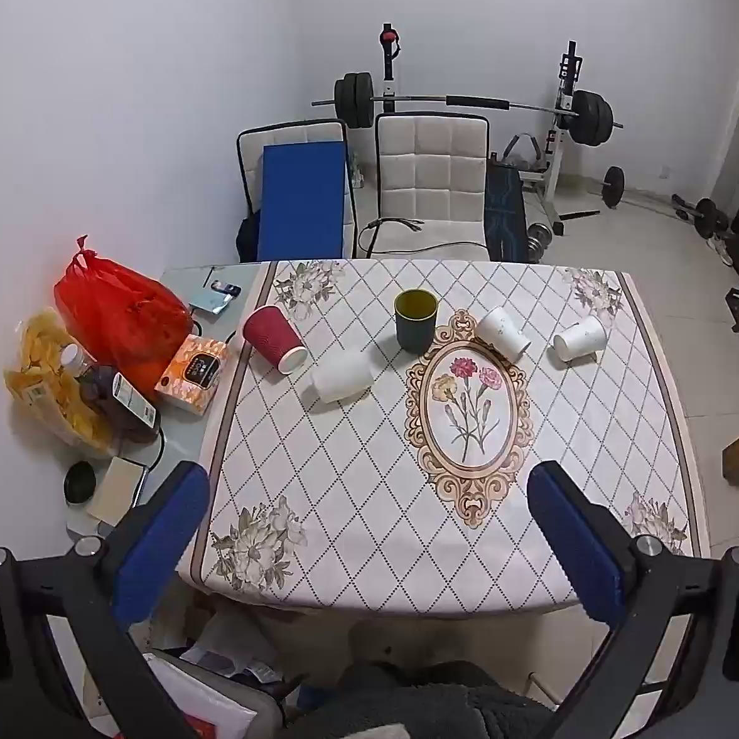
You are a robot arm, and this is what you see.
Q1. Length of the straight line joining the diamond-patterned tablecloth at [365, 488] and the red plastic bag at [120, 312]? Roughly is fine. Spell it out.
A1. Five hundred nineteen millimetres.

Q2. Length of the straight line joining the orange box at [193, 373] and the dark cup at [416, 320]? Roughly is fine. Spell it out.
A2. Three hundred ninety-seven millimetres.

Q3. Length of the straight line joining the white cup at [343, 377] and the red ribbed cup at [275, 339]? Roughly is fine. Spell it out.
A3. One hundred thirty-eight millimetres.

